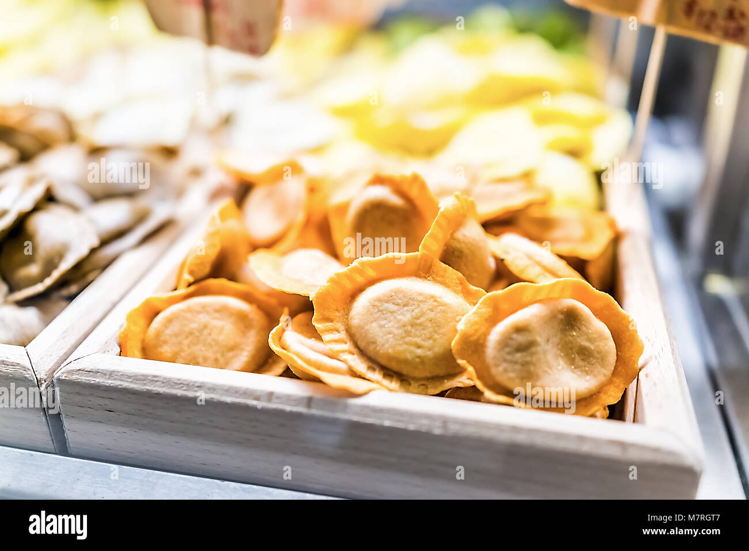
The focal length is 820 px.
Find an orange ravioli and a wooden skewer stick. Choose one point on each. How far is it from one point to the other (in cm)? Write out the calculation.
Orange ravioli: at (549, 346), depth ~ 27.6 cm
Wooden skewer stick: at (648, 94), depth ~ 38.8 cm
Offset across the image ~ 12.9 cm
Depth offset = 38.8 - 27.6 = 11.2 cm
Distance = sqrt(offset across the image**2 + depth offset**2) = sqrt(12.9**2 + 11.2**2) = 17.1 cm
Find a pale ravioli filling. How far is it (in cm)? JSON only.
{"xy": [210, 334], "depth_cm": 30.5}
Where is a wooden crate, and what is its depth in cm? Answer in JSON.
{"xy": [387, 419], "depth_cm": 26.7}
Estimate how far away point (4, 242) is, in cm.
35.9
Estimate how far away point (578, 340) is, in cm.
27.9
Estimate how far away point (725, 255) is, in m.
0.432
